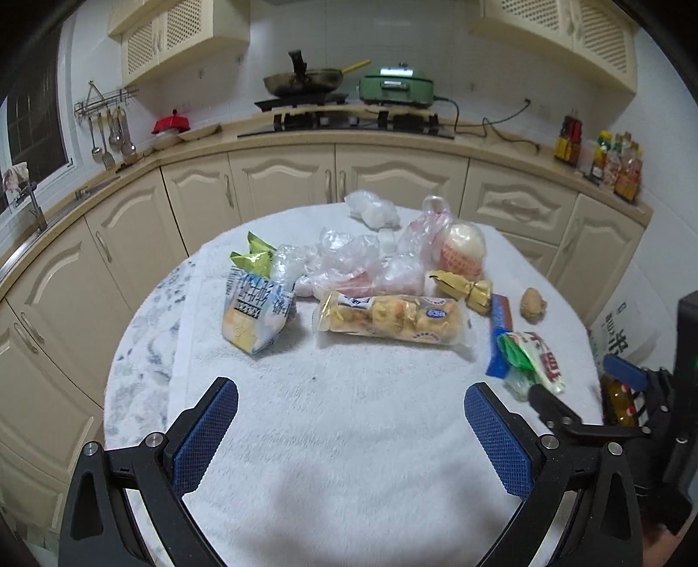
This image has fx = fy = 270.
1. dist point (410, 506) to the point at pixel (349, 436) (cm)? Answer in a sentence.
distance from point (410, 506) to the point at pixel (349, 436) is roughly 7.8 cm
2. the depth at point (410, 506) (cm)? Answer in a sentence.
From where the picture was taken, point (410, 506) is about 15.9 cm away.
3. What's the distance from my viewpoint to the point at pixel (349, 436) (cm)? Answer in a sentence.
From where the picture was taken, the point at pixel (349, 436) is about 20.7 cm away.
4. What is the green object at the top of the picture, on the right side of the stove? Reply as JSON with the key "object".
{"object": "electric cooking pot"}
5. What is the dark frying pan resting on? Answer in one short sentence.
The frying pan is on the stove.
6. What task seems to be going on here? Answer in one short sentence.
A gripper seems to be about to pick up or sort packaged food and plastic bags on a table.
